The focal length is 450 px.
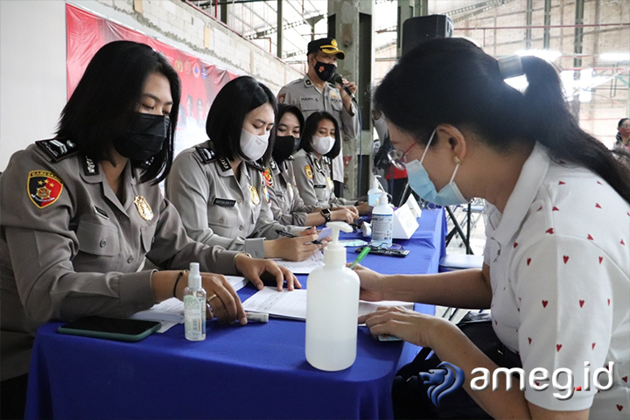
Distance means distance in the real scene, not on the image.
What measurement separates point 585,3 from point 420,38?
11696 mm

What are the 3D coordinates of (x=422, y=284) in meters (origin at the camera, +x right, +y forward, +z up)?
(0.26, 1.09, -0.18)

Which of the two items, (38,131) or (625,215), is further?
(38,131)

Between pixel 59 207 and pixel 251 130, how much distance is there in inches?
37.5

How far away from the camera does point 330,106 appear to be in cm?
356

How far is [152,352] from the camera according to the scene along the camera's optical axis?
29.3 inches

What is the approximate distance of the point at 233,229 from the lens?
1.83 metres

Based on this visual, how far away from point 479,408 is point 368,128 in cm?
381

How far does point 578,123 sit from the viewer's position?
0.80 m

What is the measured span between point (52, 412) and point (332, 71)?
3.02 m

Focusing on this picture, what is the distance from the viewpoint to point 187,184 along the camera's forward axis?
1.66m

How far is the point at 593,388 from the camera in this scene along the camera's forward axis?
0.60 meters

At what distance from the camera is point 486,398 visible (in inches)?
27.5

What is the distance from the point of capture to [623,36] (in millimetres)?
11812

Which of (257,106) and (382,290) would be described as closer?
(382,290)

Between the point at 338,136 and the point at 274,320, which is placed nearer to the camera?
the point at 274,320

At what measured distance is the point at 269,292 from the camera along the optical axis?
1088 mm

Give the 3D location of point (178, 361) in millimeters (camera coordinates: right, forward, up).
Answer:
(-221, 729, -247)

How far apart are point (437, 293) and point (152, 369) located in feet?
2.18

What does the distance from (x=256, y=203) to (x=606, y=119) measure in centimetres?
1424

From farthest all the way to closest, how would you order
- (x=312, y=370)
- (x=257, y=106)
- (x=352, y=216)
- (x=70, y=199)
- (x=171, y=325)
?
(x=352, y=216)
(x=257, y=106)
(x=70, y=199)
(x=171, y=325)
(x=312, y=370)

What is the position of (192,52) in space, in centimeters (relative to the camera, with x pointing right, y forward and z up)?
(-133, 487, 171)

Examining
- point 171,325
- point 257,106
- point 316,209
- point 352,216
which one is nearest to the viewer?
point 171,325
